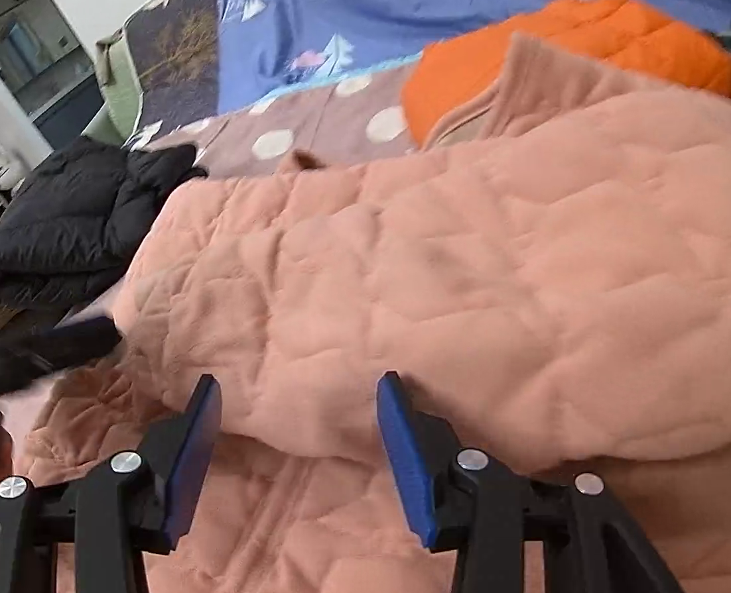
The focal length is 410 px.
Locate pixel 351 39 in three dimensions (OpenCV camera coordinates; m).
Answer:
(-0.012, -0.595, 0.812)

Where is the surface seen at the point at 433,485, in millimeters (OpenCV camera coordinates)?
(14, 37, 74)

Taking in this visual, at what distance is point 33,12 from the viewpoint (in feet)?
6.819

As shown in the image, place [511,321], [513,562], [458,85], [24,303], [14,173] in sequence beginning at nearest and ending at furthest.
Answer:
1. [513,562]
2. [511,321]
3. [458,85]
4. [24,303]
5. [14,173]

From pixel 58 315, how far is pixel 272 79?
718mm

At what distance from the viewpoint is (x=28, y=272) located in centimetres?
33.5

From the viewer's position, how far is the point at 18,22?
2.014m

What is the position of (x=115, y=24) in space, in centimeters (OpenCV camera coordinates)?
(-96.8, -111.3, 113.8)

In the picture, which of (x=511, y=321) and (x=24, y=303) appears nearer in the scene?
(x=511, y=321)

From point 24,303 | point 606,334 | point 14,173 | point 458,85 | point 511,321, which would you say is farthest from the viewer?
point 14,173

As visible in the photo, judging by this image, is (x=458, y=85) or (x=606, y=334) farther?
(x=458, y=85)

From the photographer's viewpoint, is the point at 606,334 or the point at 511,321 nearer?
the point at 606,334

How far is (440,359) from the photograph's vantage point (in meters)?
0.125

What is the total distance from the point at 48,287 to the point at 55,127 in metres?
2.961

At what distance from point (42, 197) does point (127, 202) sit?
0.411ft

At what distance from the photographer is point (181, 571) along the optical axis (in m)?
0.143

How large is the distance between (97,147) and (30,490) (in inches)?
23.50

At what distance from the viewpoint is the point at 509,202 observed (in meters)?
0.157

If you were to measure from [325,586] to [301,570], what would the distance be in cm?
1.3

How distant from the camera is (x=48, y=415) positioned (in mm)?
215

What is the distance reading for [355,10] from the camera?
783 mm

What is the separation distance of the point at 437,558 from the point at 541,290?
100mm

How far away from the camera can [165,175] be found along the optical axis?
1.336 feet
